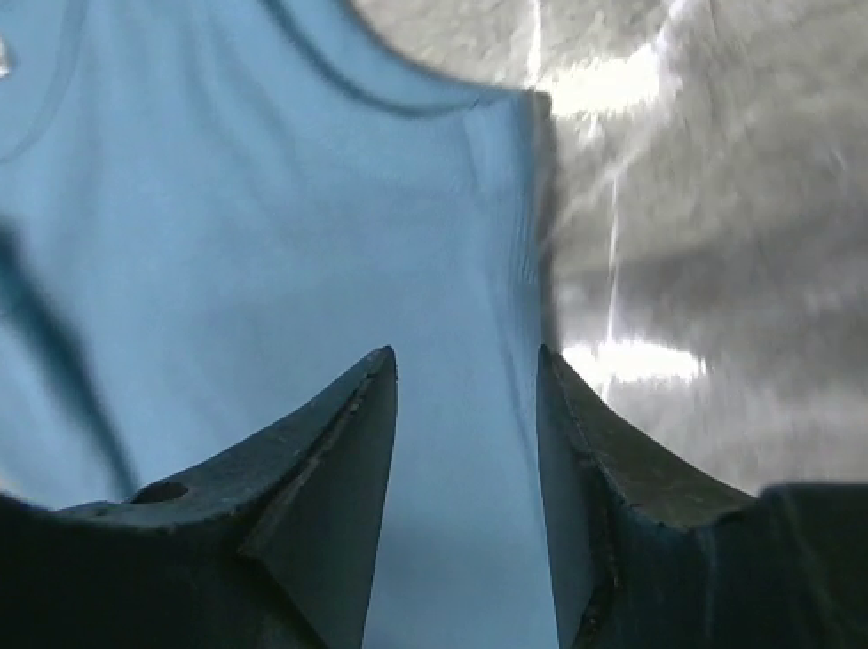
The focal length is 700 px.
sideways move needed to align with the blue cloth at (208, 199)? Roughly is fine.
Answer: left 8 cm
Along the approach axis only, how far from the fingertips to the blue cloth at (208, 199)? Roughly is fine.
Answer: about 8 cm
